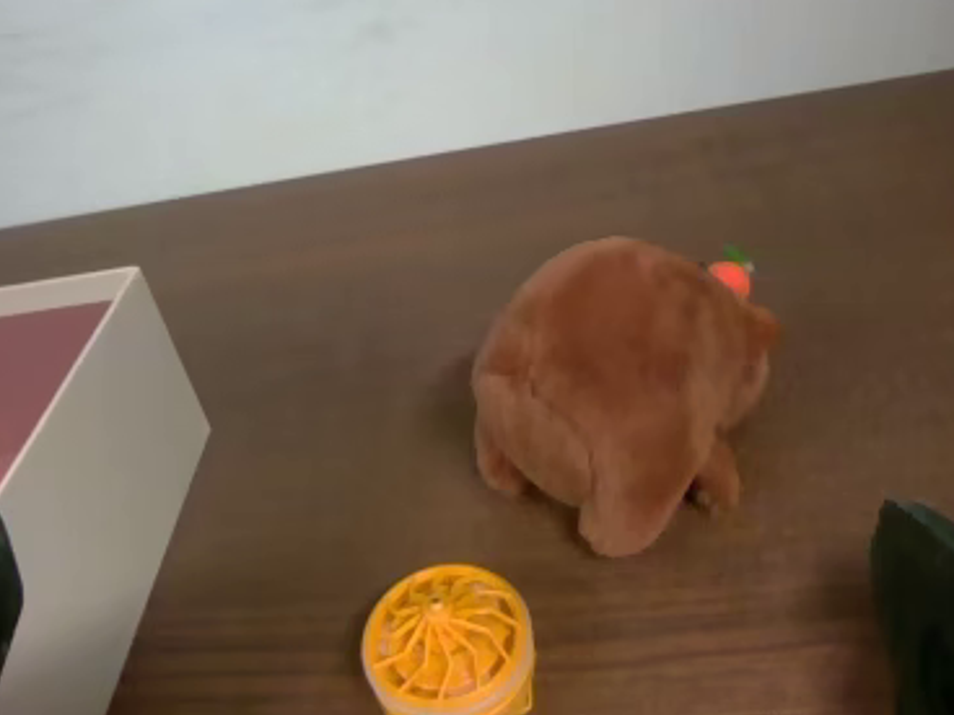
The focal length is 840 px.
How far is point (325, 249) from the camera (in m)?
0.54
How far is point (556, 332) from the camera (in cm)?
28.4
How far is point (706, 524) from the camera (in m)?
0.30
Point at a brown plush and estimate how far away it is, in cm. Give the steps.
Pixel: (620, 366)
Edge pixels: (498, 316), (734, 461)
Span in pixels = sqrt((734 - 498)**2 + (461 - 316)**2) = 277 px
True span ~ 9.9 cm
Depth = focal length * true span / span in pixels = 840 * 9.9 / 277 = 30.0 cm
